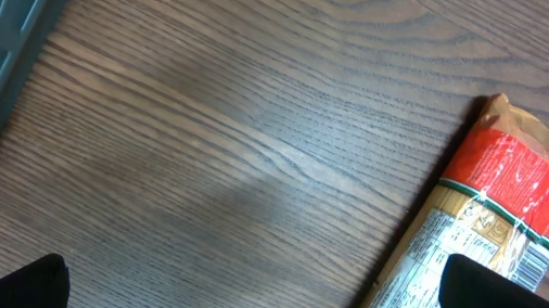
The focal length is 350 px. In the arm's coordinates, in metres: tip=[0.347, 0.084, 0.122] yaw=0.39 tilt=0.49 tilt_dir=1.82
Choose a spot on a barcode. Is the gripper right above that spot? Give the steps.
Barcode: pixel (535, 260)
Spot straight below the gripper: (231, 207)
Error right in the image: about 0.180 m
Error up in the image: about -0.028 m
Image right, in the arm's axes = (cos(yaw), sin(yaw)) = (cos(0.39), sin(0.39)) = (0.925, 0.380)
Image up, in the arm's axes = (-sin(yaw), cos(yaw)) = (-0.380, 0.925)
Move = error right * image right + error up * image up = 0.180 * (0.925, 0.380) + (-0.028) * (-0.380, 0.925) = (0.177, 0.042) m
New position = tip + move = (0.347, 0.084) + (0.177, 0.042) = (0.524, 0.126) m
Length of the move = sqrt(0.177^2 + 0.042^2) = 0.182 m
Lined up (within 0.02 m)? 0.182 >= 0.02, so no
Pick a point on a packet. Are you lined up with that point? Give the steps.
Packet: pixel (511, 196)
Spot straight below the gripper: (231, 207)
Error right in the image: about 0.162 m
Error up in the image: about 0.010 m
Image right, in the arm's axes = (cos(yaw), sin(yaw)) = (cos(0.39), sin(0.39)) = (0.925, 0.380)
Image up, in the arm's axes = (-sin(yaw), cos(yaw)) = (-0.380, 0.925)
Move = error right * image right + error up * image up = 0.162 * (0.925, 0.380) + 0.010 * (-0.380, 0.925) = (0.146, 0.071) m
New position = tip + move = (0.347, 0.084) + (0.146, 0.071) = (0.493, 0.155) m
Length of the move = sqrt(0.146^2 + 0.071^2) = 0.162 m
Lined up (within 0.02 m)? 0.162 >= 0.02, so no
